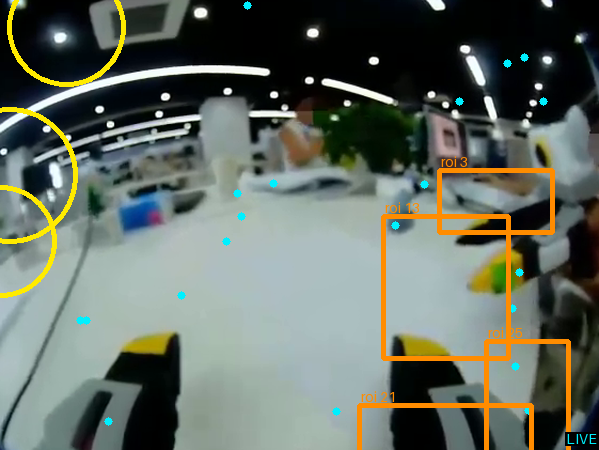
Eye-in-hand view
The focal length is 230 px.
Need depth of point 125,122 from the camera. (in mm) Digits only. 3991
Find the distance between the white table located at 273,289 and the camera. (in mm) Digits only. 210
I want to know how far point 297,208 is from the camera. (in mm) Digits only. 500
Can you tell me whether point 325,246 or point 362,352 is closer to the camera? point 362,352
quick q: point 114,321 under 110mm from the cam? No.
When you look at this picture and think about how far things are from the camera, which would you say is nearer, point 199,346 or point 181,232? point 199,346
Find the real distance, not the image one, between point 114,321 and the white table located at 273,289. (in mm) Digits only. 167
